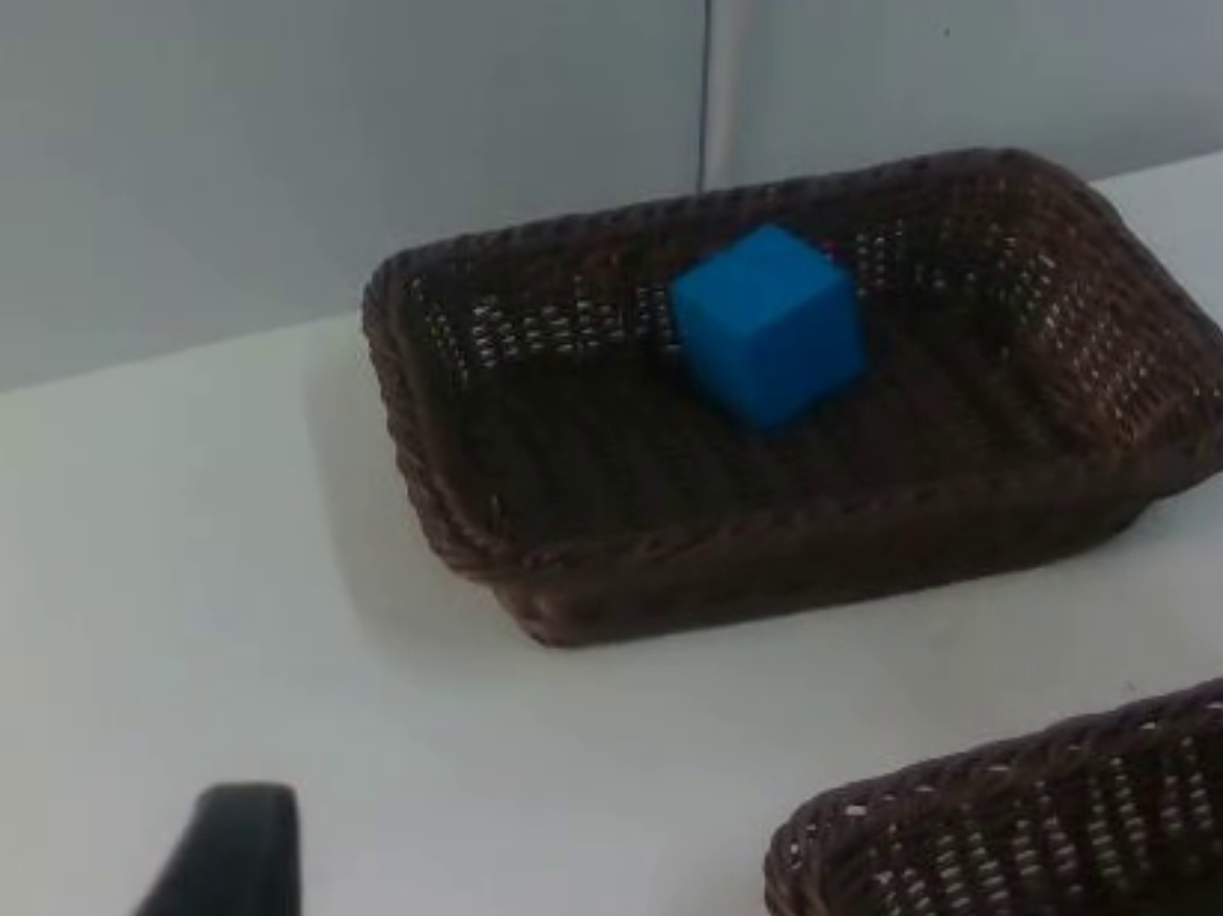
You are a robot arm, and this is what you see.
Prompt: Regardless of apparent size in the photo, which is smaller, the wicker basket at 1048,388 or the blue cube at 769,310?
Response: blue cube

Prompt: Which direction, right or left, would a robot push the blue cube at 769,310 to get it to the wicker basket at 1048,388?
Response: right

